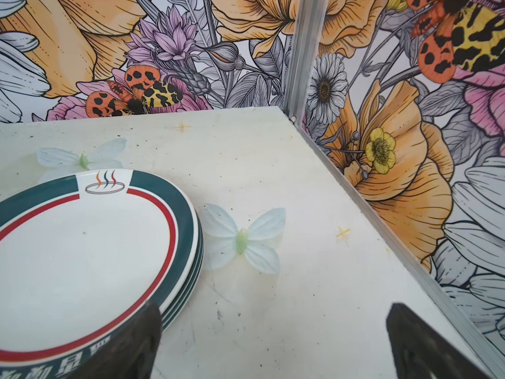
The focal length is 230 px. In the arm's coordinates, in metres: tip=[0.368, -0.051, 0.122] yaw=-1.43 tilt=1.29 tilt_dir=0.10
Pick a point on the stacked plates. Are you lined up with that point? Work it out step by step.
Stacked plates: pixel (60, 270)
Going straight down, the gripper lands at: (254, 378)
Gap right in the image ≈ -0.159 m
Gap up in the image ≈ 0.058 m
Image right, in the arm's axes = (cos(yaw), sin(yaw)) = (cos(-1.43), sin(-1.43)) = (0.140, -0.990)
Image up, in the arm's axes = (-sin(yaw), cos(yaw)) = (0.990, 0.140)
Move = gap right × image right + gap up × image up = -0.159 × (0.140, -0.990) + 0.058 × (0.990, 0.140) = (0.035, 0.166) m
New position = tip + move = (0.368, -0.051) + (0.035, 0.166) = (0.403, 0.115) m
Distance to move = √(0.035² + 0.166²) = 0.170 m
Lined up (within 0.02 m)? 0.170 ≥ 0.02, so no
